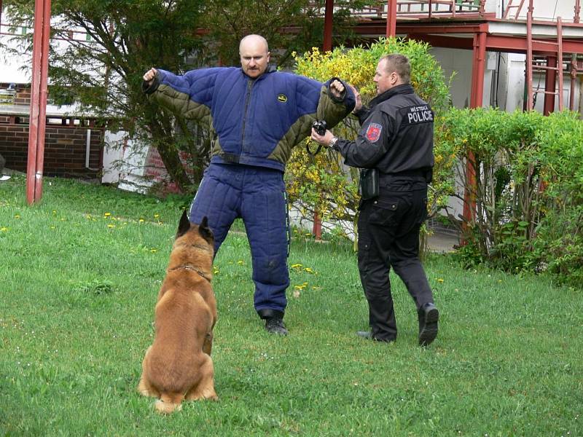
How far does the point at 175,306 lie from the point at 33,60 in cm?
880

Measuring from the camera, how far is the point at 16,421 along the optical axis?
14.9 feet

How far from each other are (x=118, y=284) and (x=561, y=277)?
4.73 m

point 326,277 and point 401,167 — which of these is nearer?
point 401,167

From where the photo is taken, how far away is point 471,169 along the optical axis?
1117 cm

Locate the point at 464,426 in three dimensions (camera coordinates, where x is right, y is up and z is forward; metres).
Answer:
(0.90, -1.08, 4.86)

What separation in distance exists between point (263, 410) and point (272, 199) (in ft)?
7.09

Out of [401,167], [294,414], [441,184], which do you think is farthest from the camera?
[441,184]

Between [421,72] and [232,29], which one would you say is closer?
[421,72]

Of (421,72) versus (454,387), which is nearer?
(454,387)

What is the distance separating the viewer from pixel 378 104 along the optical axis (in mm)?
6613

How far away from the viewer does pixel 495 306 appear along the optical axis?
850 centimetres

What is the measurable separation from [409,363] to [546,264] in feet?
15.7

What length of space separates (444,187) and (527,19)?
216 inches

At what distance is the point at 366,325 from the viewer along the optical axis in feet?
24.2

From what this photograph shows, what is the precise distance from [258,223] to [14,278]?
2.42 m

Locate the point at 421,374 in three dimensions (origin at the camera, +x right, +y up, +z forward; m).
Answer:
(0.81, -0.98, 5.86)

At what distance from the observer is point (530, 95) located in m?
14.5

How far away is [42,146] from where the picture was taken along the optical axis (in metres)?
12.9

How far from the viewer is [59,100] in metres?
16.1

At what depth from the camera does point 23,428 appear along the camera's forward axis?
4.45 m

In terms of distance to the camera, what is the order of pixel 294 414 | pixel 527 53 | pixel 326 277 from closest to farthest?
1. pixel 294 414
2. pixel 326 277
3. pixel 527 53

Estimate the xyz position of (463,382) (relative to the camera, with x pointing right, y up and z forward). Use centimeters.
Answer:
(106, -100, 575)
